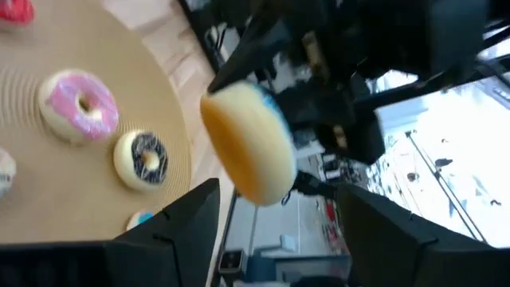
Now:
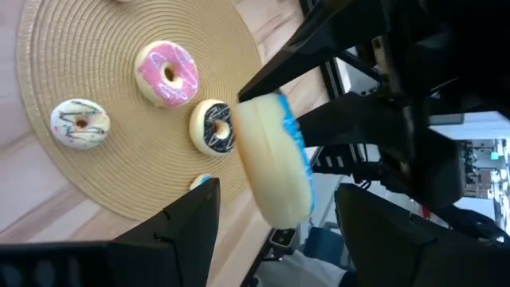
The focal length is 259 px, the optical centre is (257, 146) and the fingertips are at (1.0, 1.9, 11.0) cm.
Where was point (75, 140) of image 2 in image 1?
out of view
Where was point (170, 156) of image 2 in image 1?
[96, 198]
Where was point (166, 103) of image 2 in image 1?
[85, 137]
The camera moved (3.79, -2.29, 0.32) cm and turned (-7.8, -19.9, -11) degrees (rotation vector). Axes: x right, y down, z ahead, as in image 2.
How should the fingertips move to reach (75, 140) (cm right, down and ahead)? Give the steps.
In image 1: out of view, so can't triangulate
Depth ≈ 24.1 cm
Right of the camera ≈ -17.1 cm
Down from the camera ≈ -0.5 cm
From the fingertips = (right, down, depth) - fingertips = (-17.1, -0.5, 24.1) - (1.0, 1.9, 11.0) = (-18.1, -2.4, 13.1) cm
Between the fingers? no
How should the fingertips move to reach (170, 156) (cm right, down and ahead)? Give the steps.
In image 1: (96, 198)
Lens distortion: small
With the camera's turn undone = (96, 198) rotated by (7.8, 19.9, 11) degrees = (200, 138)
Parallax in x = 200 - 170 = 30 px
Pixels from centre = 200 - 257 = -57 px
Depth = (focal length · move right - pixels from centre · move ahead) / parallax = (259 · 3.79 - (-57) · 0.32) / 30 = (981.61 - (-18.24)) / 30 = 999.85 / 30 = 33.3 cm
Right of the camera = (x - centre x) · depth / focal length = (170 - 257) · 33.3 / 259 = -11.2 cm
Down from the camera = (y - centre y) · depth / focal length = (156 - 146) · 33.3 / 259 = 1.3 cm
From the fingertips = (right, down, depth) - fingertips = (-11.2, 1.3, 33.3) - (1.0, 1.9, 11.0) = (-12.2, -0.6, 22.3) cm
Between the fingers? no
